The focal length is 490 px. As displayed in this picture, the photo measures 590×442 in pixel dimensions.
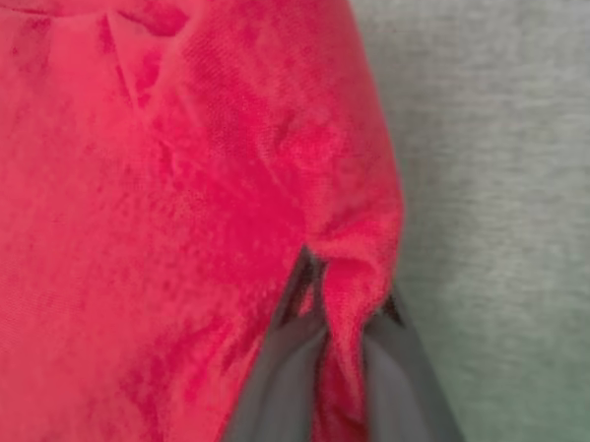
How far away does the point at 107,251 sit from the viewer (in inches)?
4.95

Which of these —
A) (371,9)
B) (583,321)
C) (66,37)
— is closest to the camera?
(583,321)

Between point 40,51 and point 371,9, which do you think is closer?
point 371,9

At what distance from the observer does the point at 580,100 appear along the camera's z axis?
8.8cm

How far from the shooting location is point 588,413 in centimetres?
8.5

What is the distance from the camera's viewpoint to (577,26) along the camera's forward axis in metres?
0.089

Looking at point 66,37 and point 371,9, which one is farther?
point 66,37

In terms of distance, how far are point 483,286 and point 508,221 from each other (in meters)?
0.014

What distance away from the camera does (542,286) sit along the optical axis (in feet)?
0.295

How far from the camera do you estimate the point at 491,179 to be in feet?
0.311

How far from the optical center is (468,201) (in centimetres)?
9.7

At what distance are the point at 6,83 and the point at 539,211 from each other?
15.3 centimetres

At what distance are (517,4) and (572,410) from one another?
0.268 ft

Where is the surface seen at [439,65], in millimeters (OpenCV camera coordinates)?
(31, -33, 101)

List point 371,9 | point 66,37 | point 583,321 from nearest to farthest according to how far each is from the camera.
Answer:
point 583,321, point 371,9, point 66,37

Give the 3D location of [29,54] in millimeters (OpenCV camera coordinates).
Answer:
(-79, -50, 148)

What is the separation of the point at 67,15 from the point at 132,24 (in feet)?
0.112

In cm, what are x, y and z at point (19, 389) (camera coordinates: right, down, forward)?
(-7.8, 4.8, 13.9)

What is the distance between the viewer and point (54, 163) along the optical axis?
0.457ft

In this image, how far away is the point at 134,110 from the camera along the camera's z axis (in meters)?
0.128
